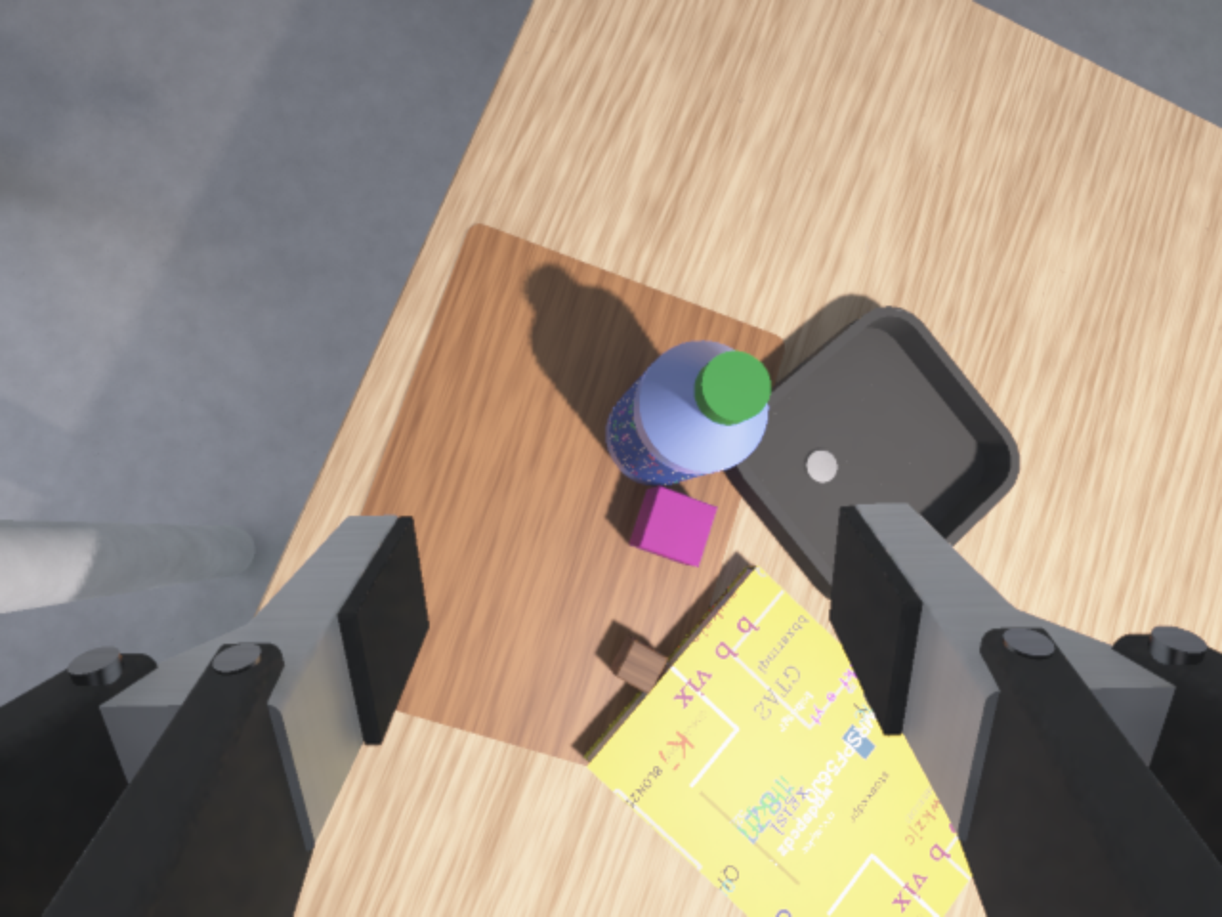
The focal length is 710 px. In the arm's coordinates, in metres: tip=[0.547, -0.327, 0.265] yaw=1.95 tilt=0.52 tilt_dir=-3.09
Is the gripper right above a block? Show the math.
Block: pixel (638, 663)
Spot straight below the gripper: (532, 542)
Error right in the picture ≈ 0.059 m
Error up in the picture ≈ -0.071 m
Picture right, in the arm's axes = (cos(yaw), sin(yaw)) = (cos(1.95), sin(1.95)) = (-0.370, 0.929)
Picture up, in the arm's axes = (-sin(yaw), cos(yaw)) = (-0.929, -0.370)
Move = error right × picture right + error up × picture up = 0.059 × (-0.370, 0.929) + (-0.071) × (-0.929, -0.370) = (0.044, 0.081) m
New position = tip + move = (0.547, -0.327) + (0.044, 0.081) = (0.591, -0.246) m
Length of the move = √(0.044² + 0.081²) = 0.092 m
Lined up (within 0.02 m)? 0.092 ≥ 0.02, so no
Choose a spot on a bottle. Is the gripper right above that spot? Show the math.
Bottle: pixel (690, 415)
Spot straight below the gripper: (532, 542)
Error right in the picture ≈ 0.064 m
Error up in the picture ≈ 0.056 m
Picture right, in the arm's axes = (cos(yaw), sin(yaw)) = (cos(1.95), sin(1.95)) = (-0.370, 0.929)
Picture up, in the arm's axes = (-sin(yaw), cos(yaw)) = (-0.929, -0.370)
Move = error right × picture right + error up × picture up = 0.064 × (-0.370, 0.929) + 0.056 × (-0.929, -0.370) = (-0.076, 0.039) m
New position = tip + move = (0.547, -0.327) + (-0.076, 0.039) = (0.471, -0.288) m
Length of the move = √((-0.076)² + 0.039²) = 0.085 m
Lined up (within 0.02 m)? 0.085 ≥ 0.02, so no
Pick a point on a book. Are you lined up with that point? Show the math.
Book: pixel (779, 770)
Spot straight below the gripper: (532, 542)
Error right in the picture ≈ 0.143 m
Error up in the picture ≈ -0.138 m
Picture right, in the arm's axes = (cos(yaw), sin(yaw)) = (cos(1.95), sin(1.95)) = (-0.370, 0.929)
Picture up, in the arm's axes = (-sin(yaw), cos(yaw)) = (-0.929, -0.370)
Move = error right × picture right + error up × picture up = 0.143 × (-0.370, 0.929) + (-0.138) × (-0.929, -0.370) = (0.075, 0.184) m
New position = tip + move = (0.547, -0.327) + (0.075, 0.184) = (0.622, -0.143) m
Length of the move = √(0.075² + 0.184²) = 0.199 m
Lined up (within 0.02 m)? 0.199 ≥ 0.02, so no
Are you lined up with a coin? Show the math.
Coin: pixel (821, 467)
Spot straight below the gripper: (532, 542)
Error right in the picture ≈ 0.187 m
Error up in the picture ≈ 0.043 m
Picture right, in the arm's axes = (cos(yaw), sin(yaw)) = (cos(1.95), sin(1.95)) = (-0.370, 0.929)
Picture up, in the arm's axes = (-sin(yaw), cos(yaw)) = (-0.929, -0.370)
Move = error right × picture right + error up × picture up = 0.187 × (-0.370, 0.929) + 0.043 × (-0.929, -0.370) = (-0.109, 0.158) m
New position = tip + move = (0.547, -0.327) + (-0.109, 0.158) = (0.438, -0.169) m
Length of the move = √((-0.109)² + 0.158²) = 0.192 m
Lined up (within 0.02 m)? 0.192 ≥ 0.02, so no
